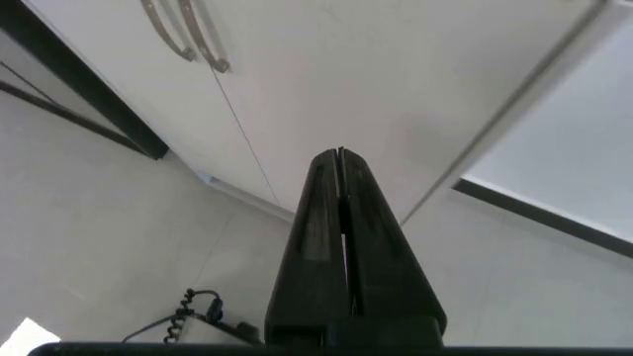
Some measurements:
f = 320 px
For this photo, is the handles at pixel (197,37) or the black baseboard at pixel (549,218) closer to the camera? the handles
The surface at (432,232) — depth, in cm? 103.2 centimetres
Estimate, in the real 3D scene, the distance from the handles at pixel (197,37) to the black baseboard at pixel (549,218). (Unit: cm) 111.7 centimetres
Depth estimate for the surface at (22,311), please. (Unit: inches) 38.9 inches
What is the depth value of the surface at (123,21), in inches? 16.1 inches
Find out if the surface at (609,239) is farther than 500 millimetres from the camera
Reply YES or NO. YES
